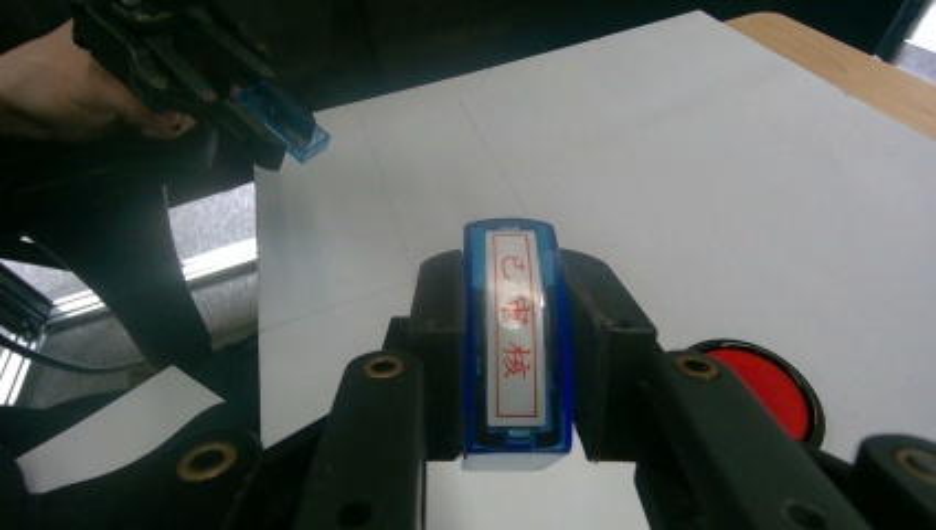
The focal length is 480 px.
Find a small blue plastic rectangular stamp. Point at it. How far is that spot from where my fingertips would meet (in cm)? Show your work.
Where the fingertips would meet: pixel (505, 292), depth ≈ 11.2 cm
Small blue plastic rectangular stamp: pixel (517, 361), depth ≈ 8.6 cm
Ahead = object depth − fingertip depth = 8.6 − 11.2 = -2.6 cm
Right of the fingertips ≈ 0.0 cm
Down from the fingertips ≈ 1.1 cm
Straight-line distance = √(ahead² + right² + down²) = √((-2.6)² + 0.0² + 1.1²) = 2.8 cm
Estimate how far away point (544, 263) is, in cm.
9.3
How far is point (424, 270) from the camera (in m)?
0.10
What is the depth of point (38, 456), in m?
0.28
